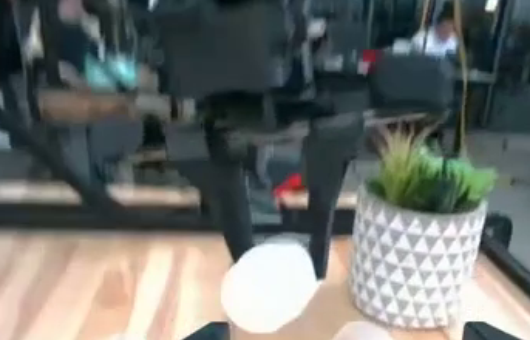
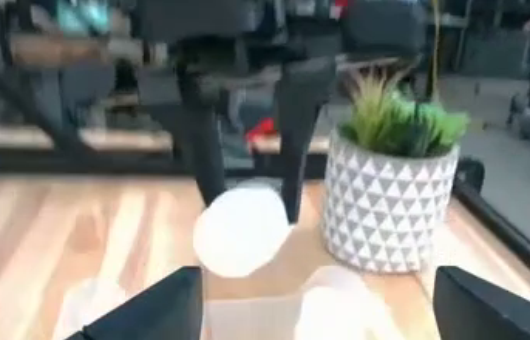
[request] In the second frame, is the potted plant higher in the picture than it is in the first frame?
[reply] yes
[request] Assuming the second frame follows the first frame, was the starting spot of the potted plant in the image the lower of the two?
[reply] yes
